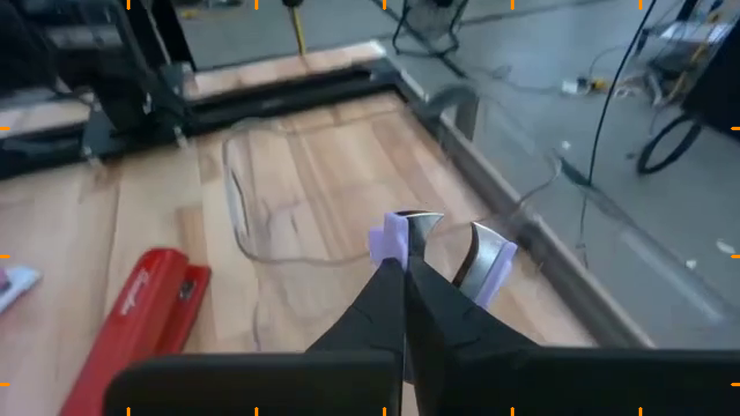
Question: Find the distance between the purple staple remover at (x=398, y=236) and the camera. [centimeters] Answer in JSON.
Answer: {"value_cm": 11.6}

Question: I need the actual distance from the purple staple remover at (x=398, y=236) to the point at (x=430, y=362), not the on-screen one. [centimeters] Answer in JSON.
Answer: {"value_cm": 4.8}

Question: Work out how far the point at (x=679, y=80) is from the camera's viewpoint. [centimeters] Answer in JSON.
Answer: {"value_cm": 196.6}

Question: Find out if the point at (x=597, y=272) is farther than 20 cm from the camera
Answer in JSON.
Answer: {"value": true}

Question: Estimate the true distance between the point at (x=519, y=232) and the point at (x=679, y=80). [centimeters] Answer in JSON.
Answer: {"value_cm": 230.4}

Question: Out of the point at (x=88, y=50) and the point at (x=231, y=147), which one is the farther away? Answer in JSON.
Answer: {"value": "point at (x=231, y=147)"}

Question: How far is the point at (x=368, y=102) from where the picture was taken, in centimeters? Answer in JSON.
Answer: {"value_cm": 55.7}

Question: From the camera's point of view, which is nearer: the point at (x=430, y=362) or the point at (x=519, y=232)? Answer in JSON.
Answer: {"value": "point at (x=430, y=362)"}

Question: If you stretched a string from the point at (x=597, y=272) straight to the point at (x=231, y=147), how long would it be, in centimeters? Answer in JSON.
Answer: {"value_cm": 44.4}

